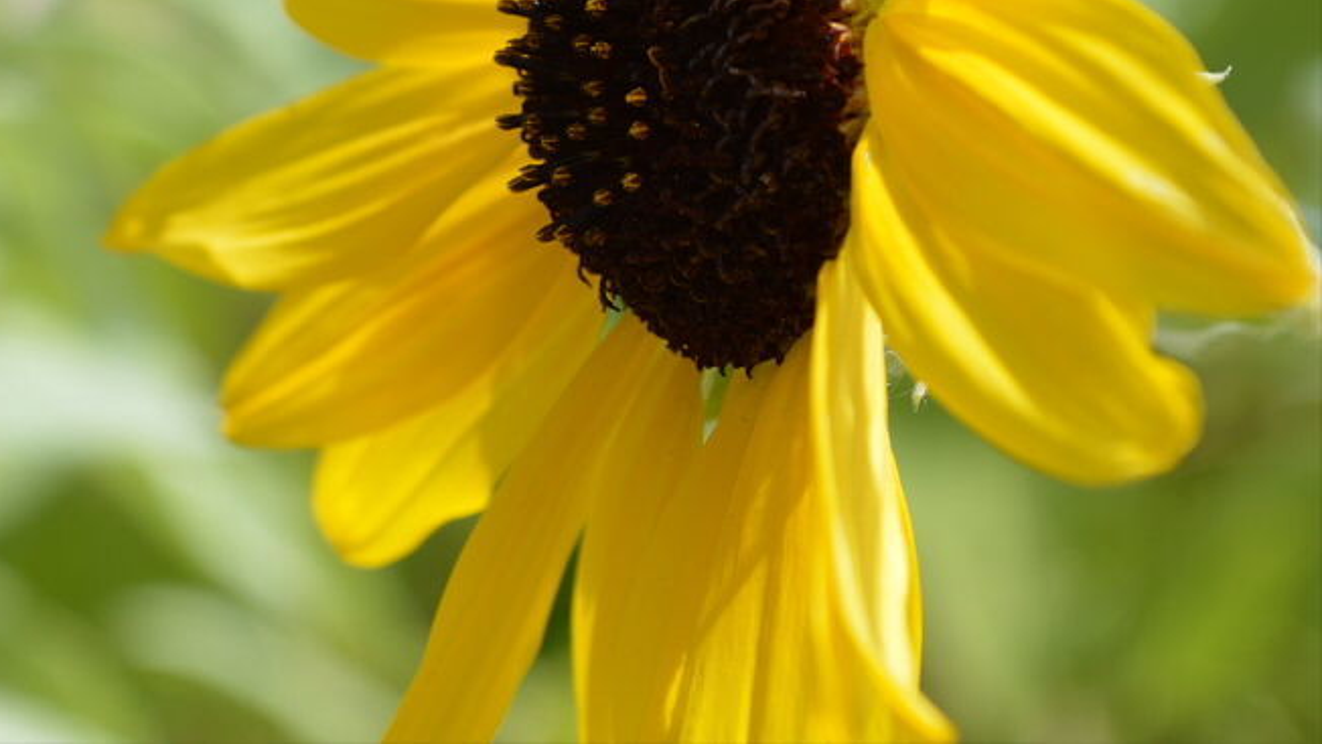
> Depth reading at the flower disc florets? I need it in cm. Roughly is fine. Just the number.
17
